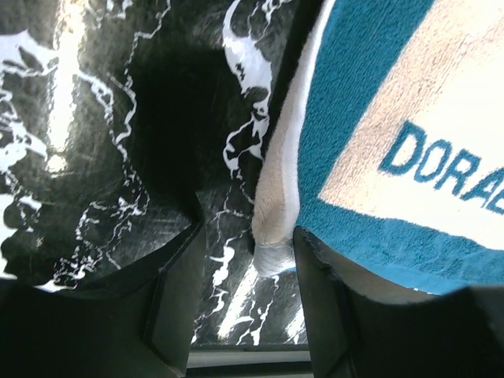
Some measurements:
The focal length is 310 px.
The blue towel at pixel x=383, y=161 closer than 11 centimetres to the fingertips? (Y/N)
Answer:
Y
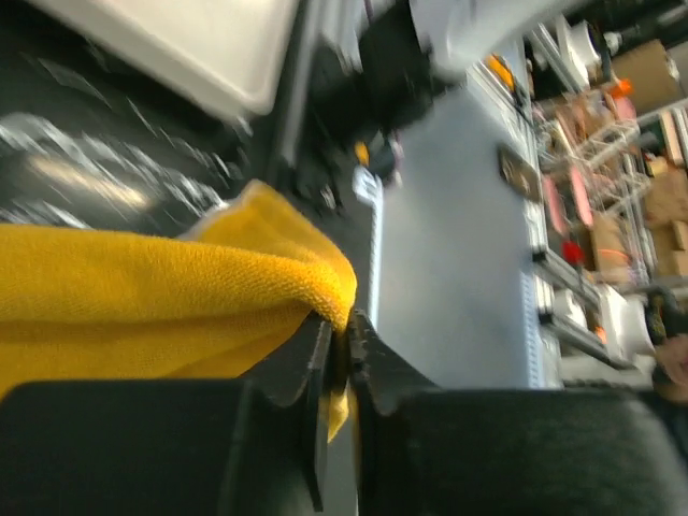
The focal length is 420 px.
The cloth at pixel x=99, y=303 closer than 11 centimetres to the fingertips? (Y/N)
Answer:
Y
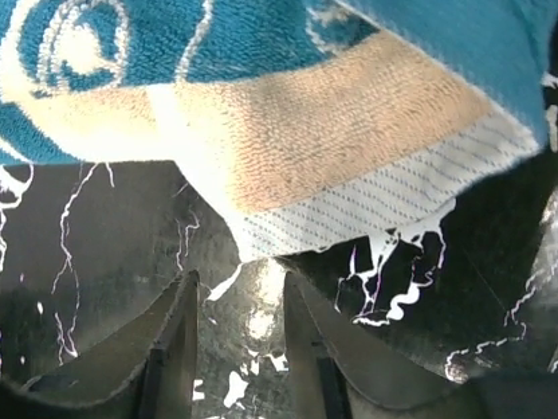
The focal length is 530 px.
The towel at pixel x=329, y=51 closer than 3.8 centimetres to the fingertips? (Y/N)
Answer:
N
